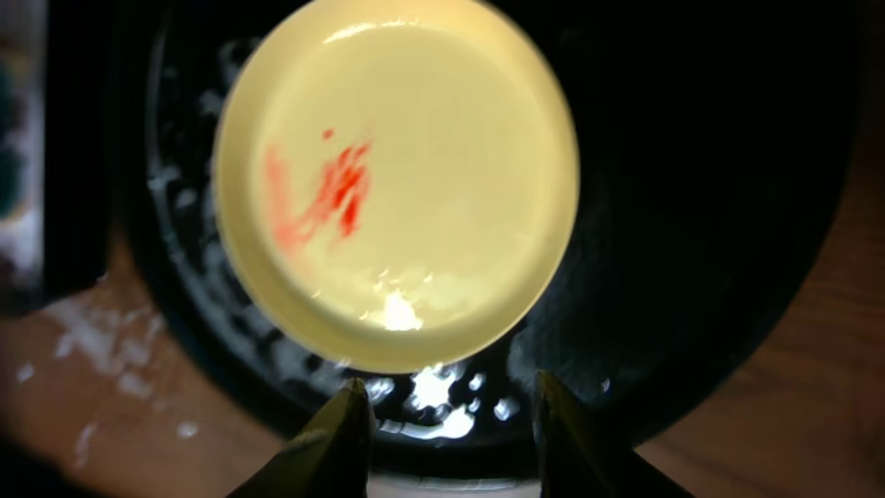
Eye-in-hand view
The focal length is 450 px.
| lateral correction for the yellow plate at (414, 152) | Left: 1.3 cm. |
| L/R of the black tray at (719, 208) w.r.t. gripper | Right. |
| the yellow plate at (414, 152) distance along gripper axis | 15.3 cm. |
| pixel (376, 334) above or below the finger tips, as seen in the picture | Above. |
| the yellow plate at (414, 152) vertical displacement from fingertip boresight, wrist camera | Up: 2.1 cm. |
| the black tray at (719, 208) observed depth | 19.5 cm. |
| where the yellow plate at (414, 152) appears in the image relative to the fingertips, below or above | Above. |
